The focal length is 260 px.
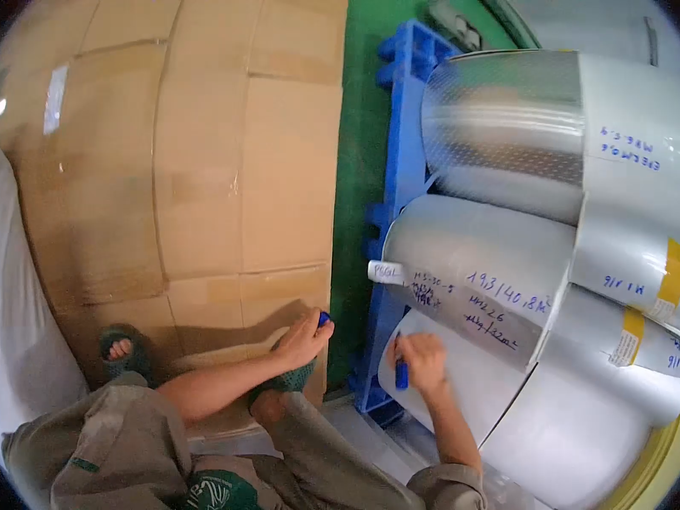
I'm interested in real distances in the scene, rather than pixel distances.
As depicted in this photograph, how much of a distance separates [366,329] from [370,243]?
0.223 metres

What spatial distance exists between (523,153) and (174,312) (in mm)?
642

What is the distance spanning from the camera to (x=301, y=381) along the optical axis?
0.471 m

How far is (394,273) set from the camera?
0.492 meters

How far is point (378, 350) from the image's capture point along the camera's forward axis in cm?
63.5

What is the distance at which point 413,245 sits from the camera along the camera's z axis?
0.470 metres

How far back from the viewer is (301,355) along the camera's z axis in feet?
1.239

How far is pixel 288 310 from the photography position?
473 mm

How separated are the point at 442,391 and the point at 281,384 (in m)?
0.292

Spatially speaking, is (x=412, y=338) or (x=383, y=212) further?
(x=383, y=212)

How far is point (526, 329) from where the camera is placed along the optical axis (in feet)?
0.917

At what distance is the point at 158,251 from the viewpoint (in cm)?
31.6

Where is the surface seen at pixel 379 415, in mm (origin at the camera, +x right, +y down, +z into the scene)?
(136, 555, 779)

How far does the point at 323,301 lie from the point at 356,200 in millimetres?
255

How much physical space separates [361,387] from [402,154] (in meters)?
0.631

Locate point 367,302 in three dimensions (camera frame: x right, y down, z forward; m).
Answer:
(0.068, 0.117, 0.639)

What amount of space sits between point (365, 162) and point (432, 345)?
41.6cm

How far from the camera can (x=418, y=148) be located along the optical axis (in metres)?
0.521

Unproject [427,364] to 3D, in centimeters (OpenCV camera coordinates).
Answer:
(13.4, 16.7, 36.1)
